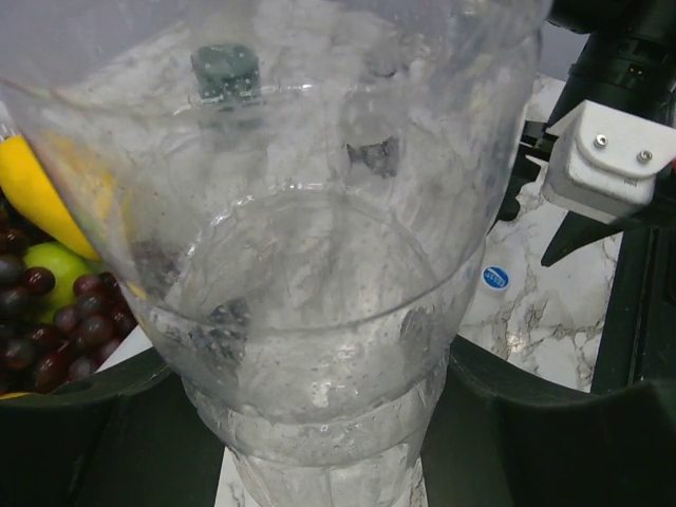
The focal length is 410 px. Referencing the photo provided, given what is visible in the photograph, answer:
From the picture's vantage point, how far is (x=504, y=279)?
0.395 meters

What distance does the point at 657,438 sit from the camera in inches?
1.39

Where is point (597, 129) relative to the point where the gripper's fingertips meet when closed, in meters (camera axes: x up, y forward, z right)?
(0.079, 0.040, 0.125)

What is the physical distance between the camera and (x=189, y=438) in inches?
3.88

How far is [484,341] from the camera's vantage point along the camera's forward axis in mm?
371

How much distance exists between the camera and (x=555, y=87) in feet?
2.026

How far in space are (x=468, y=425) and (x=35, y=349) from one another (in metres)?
0.300

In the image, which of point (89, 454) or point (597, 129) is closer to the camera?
point (89, 454)

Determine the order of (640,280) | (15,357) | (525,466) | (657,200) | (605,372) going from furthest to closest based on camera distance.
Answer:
(640,280) > (605,372) > (15,357) > (657,200) > (525,466)

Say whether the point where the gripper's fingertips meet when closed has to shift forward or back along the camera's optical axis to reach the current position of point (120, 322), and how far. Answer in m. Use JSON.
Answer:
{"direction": "forward", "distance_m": 0.143}

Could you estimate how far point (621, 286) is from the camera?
42.0cm

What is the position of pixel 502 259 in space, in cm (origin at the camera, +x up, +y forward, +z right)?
(-0.1, 42.5, 16.6)

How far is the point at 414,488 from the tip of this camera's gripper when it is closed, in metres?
0.220

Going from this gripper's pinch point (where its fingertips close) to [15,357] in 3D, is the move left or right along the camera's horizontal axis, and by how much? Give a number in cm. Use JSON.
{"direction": "left", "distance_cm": 20.1}

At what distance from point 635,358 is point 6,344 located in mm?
501

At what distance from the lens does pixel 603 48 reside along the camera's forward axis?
24.2cm

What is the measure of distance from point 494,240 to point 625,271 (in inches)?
5.52

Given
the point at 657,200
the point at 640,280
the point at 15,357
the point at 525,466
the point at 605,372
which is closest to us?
the point at 525,466

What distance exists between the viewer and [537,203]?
475 millimetres

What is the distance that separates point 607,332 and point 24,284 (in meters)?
0.481

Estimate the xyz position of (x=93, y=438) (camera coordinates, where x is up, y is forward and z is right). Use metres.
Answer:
(-0.027, 0.061, -0.037)

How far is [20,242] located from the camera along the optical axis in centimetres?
29.1

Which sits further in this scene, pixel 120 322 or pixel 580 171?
pixel 120 322

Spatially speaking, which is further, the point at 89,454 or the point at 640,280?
the point at 640,280

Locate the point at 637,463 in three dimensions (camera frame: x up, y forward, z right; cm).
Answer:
(-1.9, 3.8, 2.7)

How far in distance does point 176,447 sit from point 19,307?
0.792 feet
